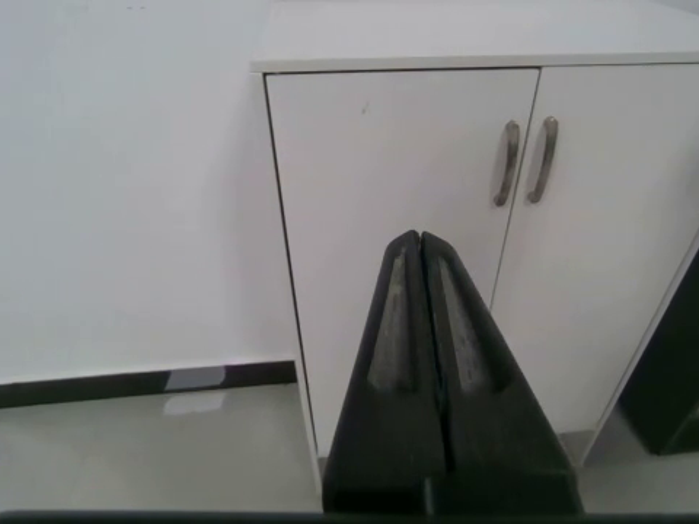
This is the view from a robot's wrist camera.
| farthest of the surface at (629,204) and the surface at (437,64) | surface at (629,204) |
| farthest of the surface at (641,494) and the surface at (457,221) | surface at (641,494) |
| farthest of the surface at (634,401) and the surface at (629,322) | surface at (634,401) |
